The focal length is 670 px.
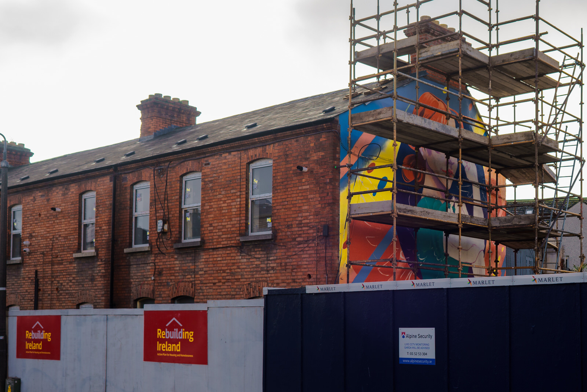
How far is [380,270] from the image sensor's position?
14.3 m

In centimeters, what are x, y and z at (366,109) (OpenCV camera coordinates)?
(163, -192, 1488)

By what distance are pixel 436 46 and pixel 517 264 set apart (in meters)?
9.94

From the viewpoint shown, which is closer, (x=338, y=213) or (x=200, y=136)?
(x=338, y=213)

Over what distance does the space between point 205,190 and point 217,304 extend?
536 centimetres

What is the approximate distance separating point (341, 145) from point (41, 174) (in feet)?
43.0

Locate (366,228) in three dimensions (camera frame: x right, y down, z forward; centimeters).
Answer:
(154, 68, 1408)

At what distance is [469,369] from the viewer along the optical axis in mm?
8586

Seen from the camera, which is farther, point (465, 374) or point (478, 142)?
point (478, 142)

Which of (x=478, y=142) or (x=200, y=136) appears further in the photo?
(x=200, y=136)

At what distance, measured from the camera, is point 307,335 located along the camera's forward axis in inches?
408

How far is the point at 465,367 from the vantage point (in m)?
8.62

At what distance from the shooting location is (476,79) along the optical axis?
15656 mm

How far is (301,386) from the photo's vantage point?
10.3m

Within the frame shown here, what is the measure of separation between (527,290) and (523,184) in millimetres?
9363

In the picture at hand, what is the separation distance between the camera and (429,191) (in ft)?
51.1

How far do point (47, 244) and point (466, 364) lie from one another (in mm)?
15838

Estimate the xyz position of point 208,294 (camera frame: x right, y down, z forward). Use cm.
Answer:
(-205, 238, 1605)

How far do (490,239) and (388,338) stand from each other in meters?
5.54

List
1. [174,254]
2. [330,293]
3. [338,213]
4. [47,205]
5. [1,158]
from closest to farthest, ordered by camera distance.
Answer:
[330,293] < [338,213] < [174,254] < [47,205] < [1,158]

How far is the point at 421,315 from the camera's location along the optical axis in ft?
30.0

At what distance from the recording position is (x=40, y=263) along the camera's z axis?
21.0 meters

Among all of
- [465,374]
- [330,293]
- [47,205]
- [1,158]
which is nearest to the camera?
[465,374]
